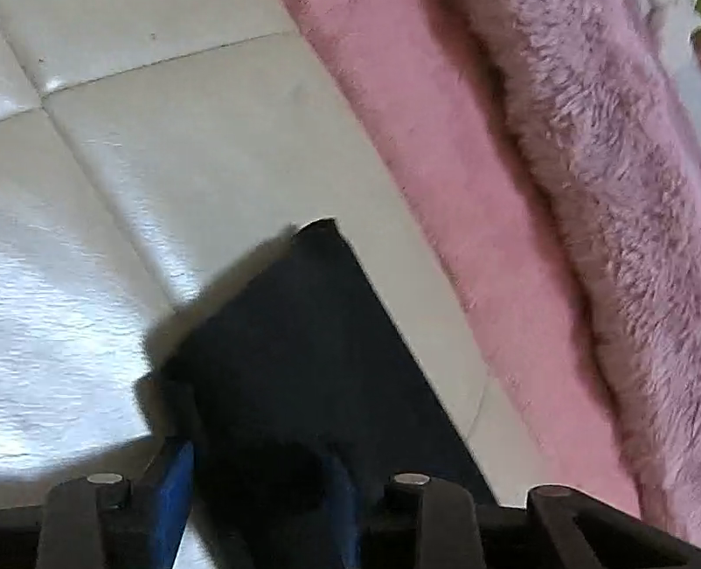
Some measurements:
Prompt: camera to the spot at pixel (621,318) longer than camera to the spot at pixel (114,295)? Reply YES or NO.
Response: YES

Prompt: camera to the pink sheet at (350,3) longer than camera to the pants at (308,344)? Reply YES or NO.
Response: YES

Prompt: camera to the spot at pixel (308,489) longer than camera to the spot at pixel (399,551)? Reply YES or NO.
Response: YES

